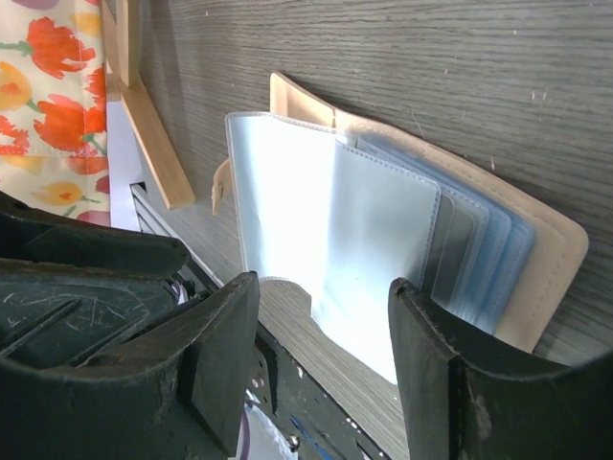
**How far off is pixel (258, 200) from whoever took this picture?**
7 inches.

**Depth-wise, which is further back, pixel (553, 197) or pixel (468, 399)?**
Pixel (553, 197).

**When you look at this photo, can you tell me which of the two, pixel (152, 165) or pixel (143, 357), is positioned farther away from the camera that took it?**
Pixel (152, 165).

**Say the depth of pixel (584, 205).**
4 inches.

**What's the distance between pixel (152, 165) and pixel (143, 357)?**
13 inches.

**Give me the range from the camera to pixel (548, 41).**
4 inches.

